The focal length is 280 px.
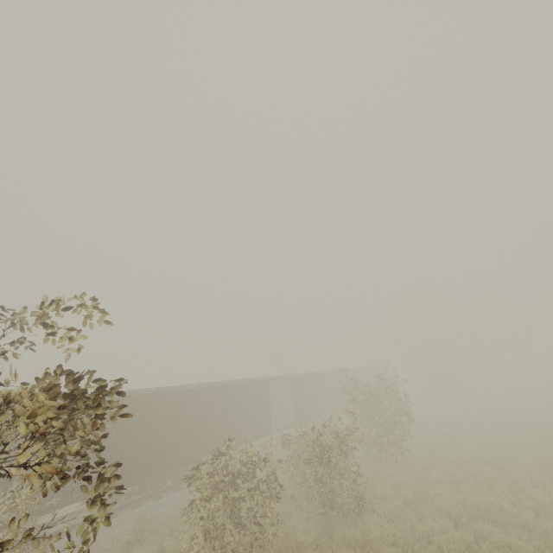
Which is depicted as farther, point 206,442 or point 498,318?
point 498,318

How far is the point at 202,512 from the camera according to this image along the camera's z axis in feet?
24.2

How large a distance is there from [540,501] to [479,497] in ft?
6.12

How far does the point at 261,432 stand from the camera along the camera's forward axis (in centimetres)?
1897

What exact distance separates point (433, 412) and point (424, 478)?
18.7 m

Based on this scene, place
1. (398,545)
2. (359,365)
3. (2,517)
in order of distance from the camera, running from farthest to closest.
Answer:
(359,365) → (398,545) → (2,517)

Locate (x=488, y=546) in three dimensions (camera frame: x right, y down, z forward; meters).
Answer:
(6.29, 8.00, 8.20)

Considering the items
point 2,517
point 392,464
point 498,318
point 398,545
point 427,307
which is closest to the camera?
point 2,517

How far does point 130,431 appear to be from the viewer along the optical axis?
12.9 metres

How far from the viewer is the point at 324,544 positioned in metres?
9.09

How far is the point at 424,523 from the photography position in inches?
380

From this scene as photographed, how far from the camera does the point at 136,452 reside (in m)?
12.8

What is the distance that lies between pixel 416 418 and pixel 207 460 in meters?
23.9

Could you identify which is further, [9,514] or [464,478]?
[464,478]

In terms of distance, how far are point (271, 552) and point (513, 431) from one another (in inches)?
791

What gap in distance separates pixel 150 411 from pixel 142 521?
13.9 ft

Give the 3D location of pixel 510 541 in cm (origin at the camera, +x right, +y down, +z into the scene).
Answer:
(671, 760, 794)

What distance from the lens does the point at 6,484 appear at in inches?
372

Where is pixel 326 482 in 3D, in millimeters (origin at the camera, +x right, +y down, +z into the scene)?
(1850, 7674, 10297)

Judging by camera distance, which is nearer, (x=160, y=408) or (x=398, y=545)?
(x=398, y=545)

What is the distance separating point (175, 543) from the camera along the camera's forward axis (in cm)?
928
